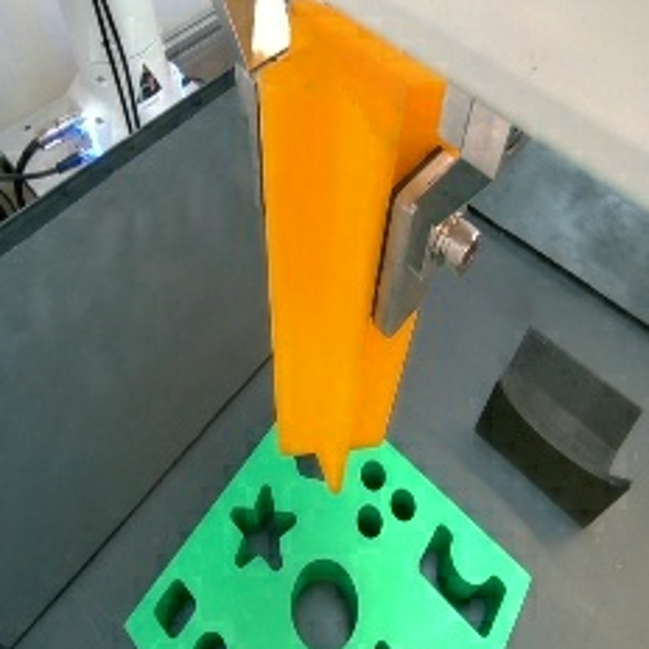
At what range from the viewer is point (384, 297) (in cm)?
14.9

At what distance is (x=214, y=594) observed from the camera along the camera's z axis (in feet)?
1.110

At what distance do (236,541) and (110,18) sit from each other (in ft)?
1.443

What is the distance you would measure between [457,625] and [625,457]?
250mm

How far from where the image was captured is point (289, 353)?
179mm

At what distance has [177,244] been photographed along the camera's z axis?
436 mm

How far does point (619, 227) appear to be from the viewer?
0.536 metres

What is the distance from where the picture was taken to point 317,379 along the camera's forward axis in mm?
187

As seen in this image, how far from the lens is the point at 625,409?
1.465 ft

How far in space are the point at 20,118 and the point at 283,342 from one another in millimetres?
851

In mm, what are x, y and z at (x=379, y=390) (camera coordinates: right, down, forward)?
(23, 21, 187)

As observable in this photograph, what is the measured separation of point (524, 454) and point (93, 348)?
416 mm

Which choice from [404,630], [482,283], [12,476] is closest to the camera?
[404,630]

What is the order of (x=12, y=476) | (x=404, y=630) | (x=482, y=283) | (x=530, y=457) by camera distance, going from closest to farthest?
(x=404, y=630) < (x=12, y=476) < (x=530, y=457) < (x=482, y=283)

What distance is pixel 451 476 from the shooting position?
442 millimetres

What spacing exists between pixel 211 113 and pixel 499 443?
39.2 centimetres

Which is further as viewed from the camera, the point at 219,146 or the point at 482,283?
the point at 482,283

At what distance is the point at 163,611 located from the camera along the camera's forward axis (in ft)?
1.126

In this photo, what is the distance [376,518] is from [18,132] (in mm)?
725

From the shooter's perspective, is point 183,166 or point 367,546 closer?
point 367,546

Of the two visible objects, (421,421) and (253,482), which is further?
(421,421)

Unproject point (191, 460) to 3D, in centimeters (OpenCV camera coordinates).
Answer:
(-13.6, 10.5, 44.2)

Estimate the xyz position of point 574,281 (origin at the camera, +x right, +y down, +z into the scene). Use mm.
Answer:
(317, -41, 567)
